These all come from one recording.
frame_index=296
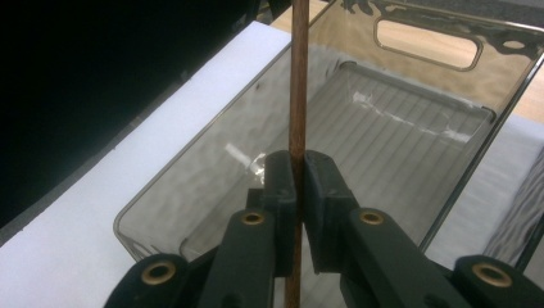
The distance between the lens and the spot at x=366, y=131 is 25.1 cm.
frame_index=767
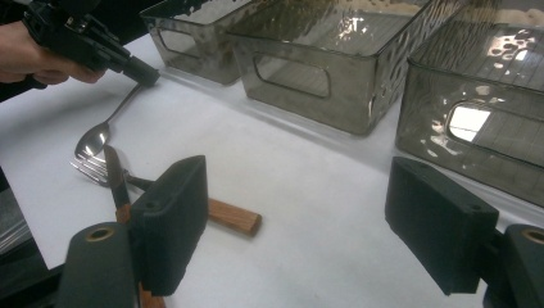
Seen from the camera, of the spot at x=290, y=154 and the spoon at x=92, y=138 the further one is the spoon at x=92, y=138.
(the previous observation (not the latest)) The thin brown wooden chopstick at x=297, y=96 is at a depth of 9.7 cm.
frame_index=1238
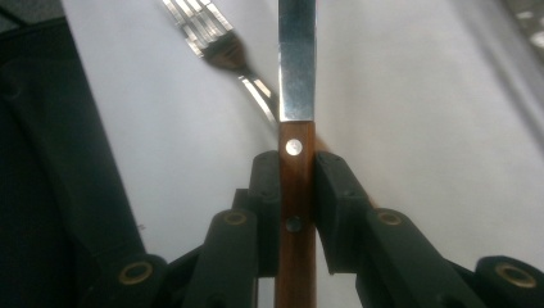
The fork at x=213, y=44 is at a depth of 15.8 cm.
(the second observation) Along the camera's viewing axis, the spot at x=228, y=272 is 18.2 cm out.
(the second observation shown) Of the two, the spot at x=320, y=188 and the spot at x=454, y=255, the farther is the spot at x=320, y=188.
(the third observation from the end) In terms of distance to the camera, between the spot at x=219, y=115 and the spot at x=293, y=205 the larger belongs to the spot at x=219, y=115.
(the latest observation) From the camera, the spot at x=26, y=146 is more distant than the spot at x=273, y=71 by 3.0 cm.
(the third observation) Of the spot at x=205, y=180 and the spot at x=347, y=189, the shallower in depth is the spot at x=347, y=189.
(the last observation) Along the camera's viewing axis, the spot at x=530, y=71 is 15.6 cm out.
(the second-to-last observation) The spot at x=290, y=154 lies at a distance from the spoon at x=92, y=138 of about 23.5 cm.
